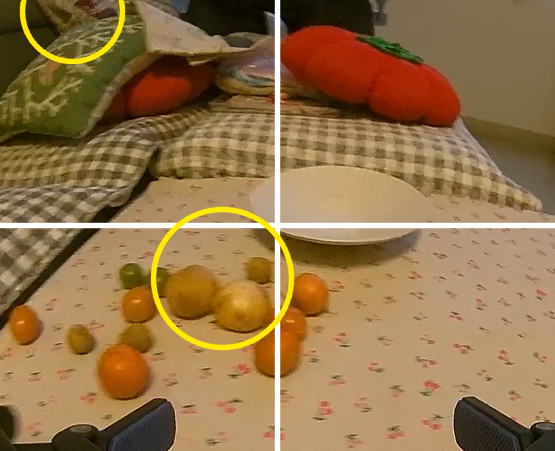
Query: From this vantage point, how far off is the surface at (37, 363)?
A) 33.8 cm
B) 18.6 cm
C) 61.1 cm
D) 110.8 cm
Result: A
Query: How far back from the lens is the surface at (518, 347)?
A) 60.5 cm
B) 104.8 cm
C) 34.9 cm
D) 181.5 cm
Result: C
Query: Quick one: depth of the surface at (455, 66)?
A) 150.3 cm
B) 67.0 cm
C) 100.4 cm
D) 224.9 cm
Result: D
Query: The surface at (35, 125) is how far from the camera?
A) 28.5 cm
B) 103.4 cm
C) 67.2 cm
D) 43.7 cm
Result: C
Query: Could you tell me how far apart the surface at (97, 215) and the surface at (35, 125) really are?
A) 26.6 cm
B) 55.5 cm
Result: A
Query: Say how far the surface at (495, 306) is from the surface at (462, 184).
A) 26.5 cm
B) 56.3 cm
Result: A
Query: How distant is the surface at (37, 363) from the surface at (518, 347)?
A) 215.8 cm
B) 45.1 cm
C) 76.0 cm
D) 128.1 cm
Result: B
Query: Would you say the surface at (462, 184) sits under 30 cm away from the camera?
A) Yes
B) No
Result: B
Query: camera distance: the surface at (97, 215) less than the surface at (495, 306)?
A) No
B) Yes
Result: A
